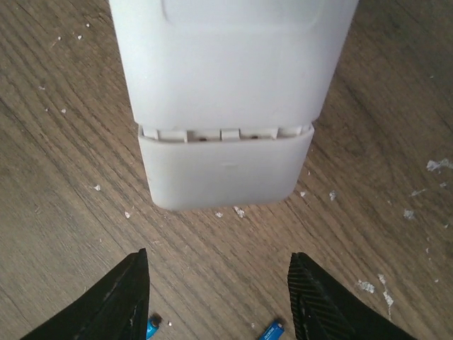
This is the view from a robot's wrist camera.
1. the slim white plastic remote control at (x=228, y=77) less than 40mm from the end effector fingertips
(yes/no)
no
2. Would you say the blue battery at (x=276, y=329) is left or right of the gripper?
right
3. find the forward offset of the blue battery at (x=276, y=329) from the fingertips along the tool axis
about 72mm
